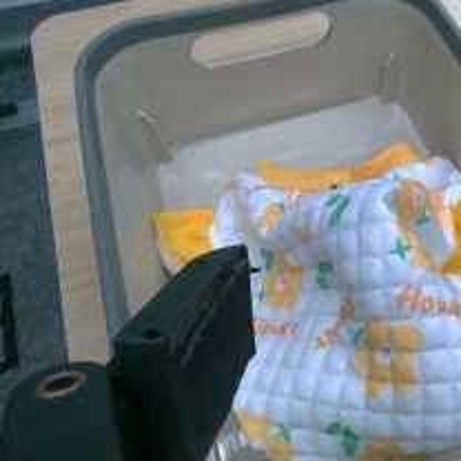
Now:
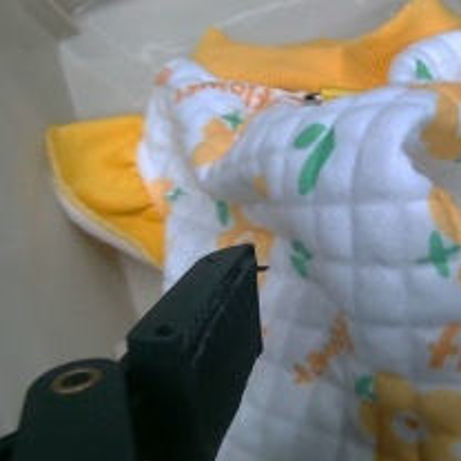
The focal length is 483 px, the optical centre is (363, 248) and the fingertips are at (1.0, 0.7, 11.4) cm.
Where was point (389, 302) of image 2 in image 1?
[375, 274]
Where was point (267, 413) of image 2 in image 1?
[296, 369]
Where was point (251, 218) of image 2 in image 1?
[290, 260]
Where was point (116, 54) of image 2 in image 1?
[195, 173]
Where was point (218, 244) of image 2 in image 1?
[264, 285]
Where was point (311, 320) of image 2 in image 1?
[328, 311]
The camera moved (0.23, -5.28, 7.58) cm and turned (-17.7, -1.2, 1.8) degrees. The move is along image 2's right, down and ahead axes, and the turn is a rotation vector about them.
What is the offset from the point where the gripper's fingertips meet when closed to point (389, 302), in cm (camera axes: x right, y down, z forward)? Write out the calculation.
In image 1: (375, 274)
Lens distortion: small
Without the rotation = (375, 274) rotated by (17.7, 1.2, -1.8) degrees = (384, 121)
Shift in y = 121 − 302 = -181 px
Pixels from centre = 121 − 248 = -127 px
Depth = (focal length × move down − pixels from centre × move ahead) ÷ shift = (483 × (-5.28) − (-127) × 7.58) ÷ (-181) = (-2550.24 − (-962.66)) ÷ (-181) = -1587.58 ÷ (-181) = 8.8 cm
Right of the camera = (x − centre x) × depth ÷ focal length = (389 − 363) × 8.8 ÷ 483 = 0.5 cm
Down from the camera = (y − centre y) × depth ÷ focal length = (302 − 248) × 8.8 ÷ 483 = 1.0 cm
From the fingertips = (right, down, depth) − fingertips = (0.5, 1.0, 8.8) − (1.0, 0.7, 11.4) = (-0.5, 0.3, -2.6) cm
If I closed now, would that point be between the fingertips? maybe
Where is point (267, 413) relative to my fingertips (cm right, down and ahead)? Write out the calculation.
In image 1: (296, 369)
Lens distortion: small
Without the rotation = (296, 369) rotated by (17.7, 1.2, -1.8) degrees = (310, 219)
Shift in y = 219 − 413 = -194 px
Pixels from centre = 219 − 248 = -29 px
Depth = (focal length × move down − pixels from centre × move ahead) ÷ shift = (483 × (-5.28) − (-29) × 7.58) ÷ (-194) = (-2550.24 − (-219.82)) ÷ (-194) = -2330.42 ÷ (-194) = 12.0 cm
Right of the camera = (x − centre x) × depth ÷ focal length = (267 − 363) × 12.0 ÷ 483 = -2.4 cm
Down from the camera = (y − centre y) × depth ÷ focal length = (413 − 248) × 12.0 ÷ 483 = 4.1 cm
From the fingertips = (right, down, depth) − fingertips = (-2.4, 4.1, 12.0) − (1.0, 0.7, 11.4) = (-3.4, 3.4, 0.6) cm
If I closed now, would that point be between the fingertips? no
